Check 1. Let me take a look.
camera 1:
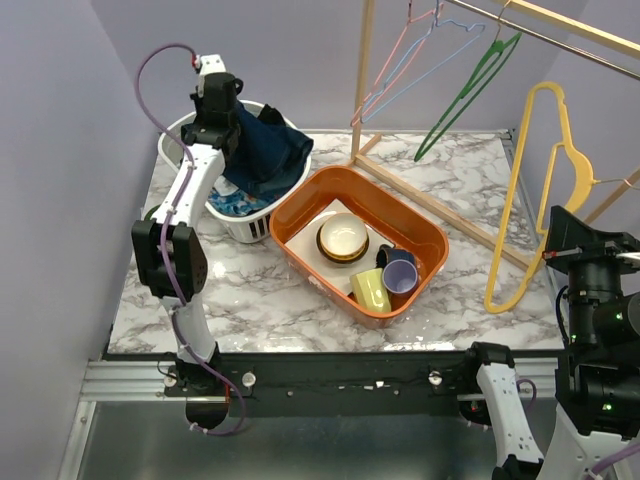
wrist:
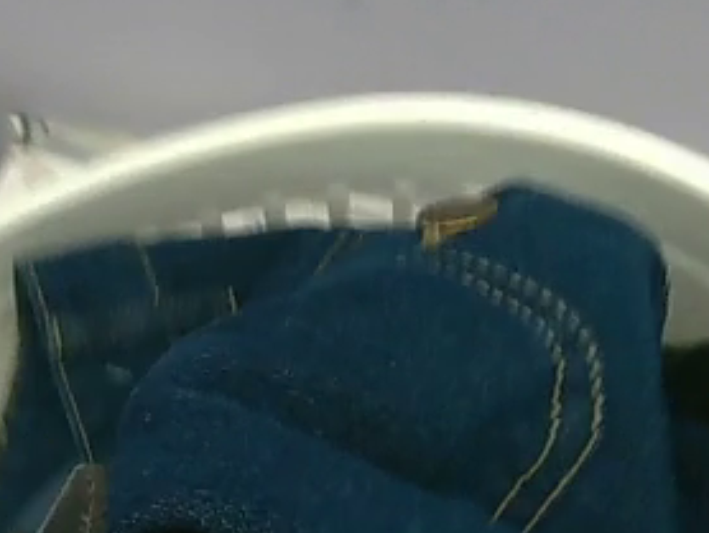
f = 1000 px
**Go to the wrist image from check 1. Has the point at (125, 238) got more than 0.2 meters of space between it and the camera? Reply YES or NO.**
YES.

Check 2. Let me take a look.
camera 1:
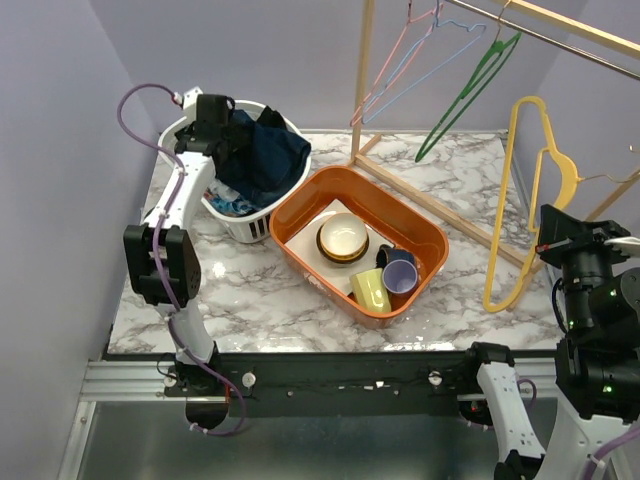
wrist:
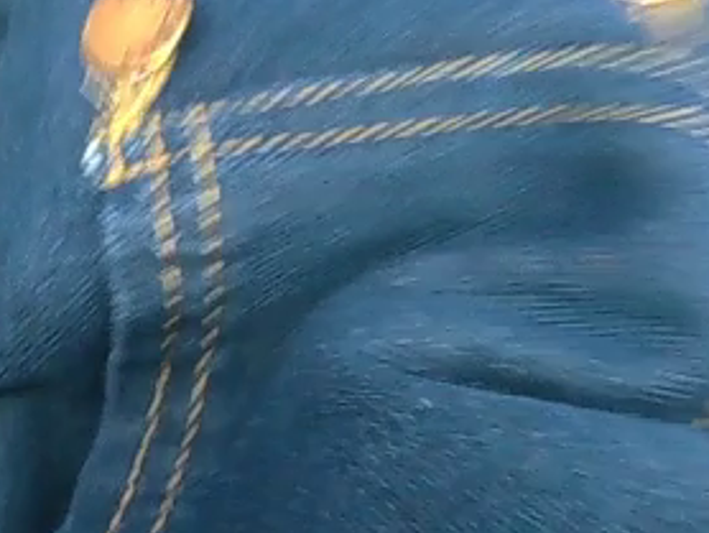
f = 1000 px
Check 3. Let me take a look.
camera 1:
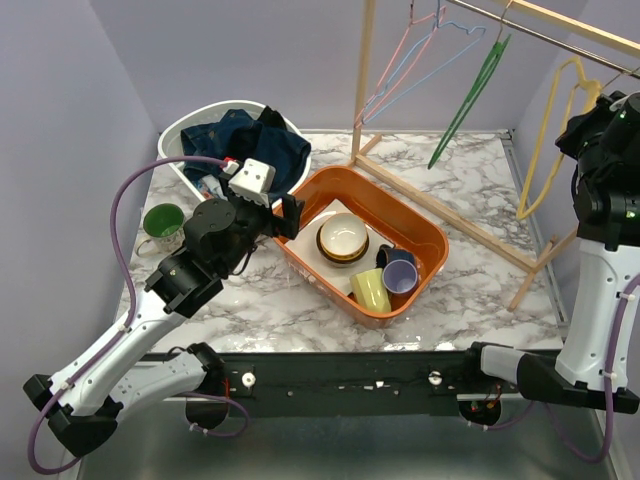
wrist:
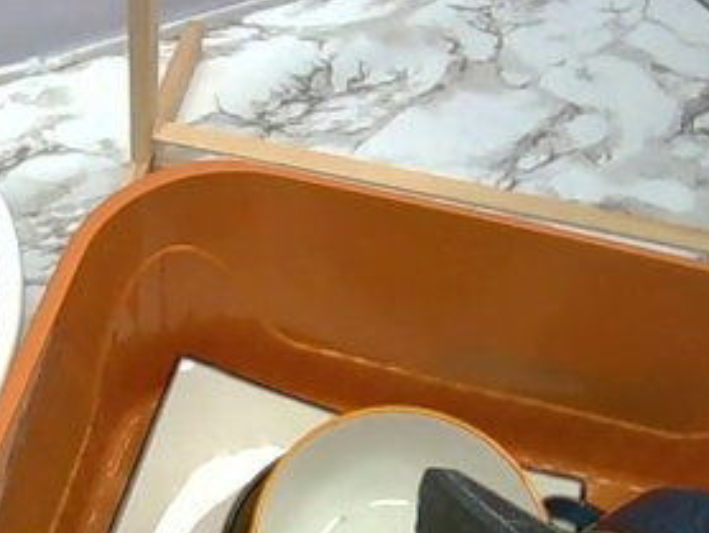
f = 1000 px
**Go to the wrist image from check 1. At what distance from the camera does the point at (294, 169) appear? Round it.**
0.33 meters.

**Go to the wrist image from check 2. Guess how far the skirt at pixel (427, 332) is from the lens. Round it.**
0.11 meters.

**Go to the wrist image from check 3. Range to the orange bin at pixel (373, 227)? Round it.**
0.45 meters.

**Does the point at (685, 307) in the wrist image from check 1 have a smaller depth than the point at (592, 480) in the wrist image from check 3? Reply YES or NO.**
YES.

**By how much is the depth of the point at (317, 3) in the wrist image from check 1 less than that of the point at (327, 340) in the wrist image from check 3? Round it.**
0.10 meters.

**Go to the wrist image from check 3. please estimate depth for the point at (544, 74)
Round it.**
0.78 meters.

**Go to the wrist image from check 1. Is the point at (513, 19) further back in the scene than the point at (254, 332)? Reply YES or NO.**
YES.

